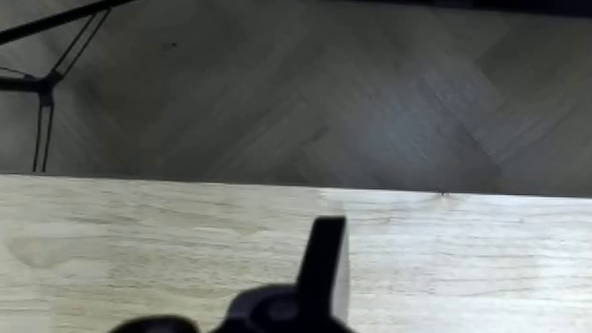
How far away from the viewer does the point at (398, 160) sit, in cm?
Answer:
134.7 cm
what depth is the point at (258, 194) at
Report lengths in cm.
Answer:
58.2 cm
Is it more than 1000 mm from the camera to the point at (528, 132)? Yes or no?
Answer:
Yes
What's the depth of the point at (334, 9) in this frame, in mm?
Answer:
1345 mm
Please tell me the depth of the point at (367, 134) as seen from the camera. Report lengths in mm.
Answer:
1349 mm
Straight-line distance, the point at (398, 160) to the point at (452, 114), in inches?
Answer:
5.5 in
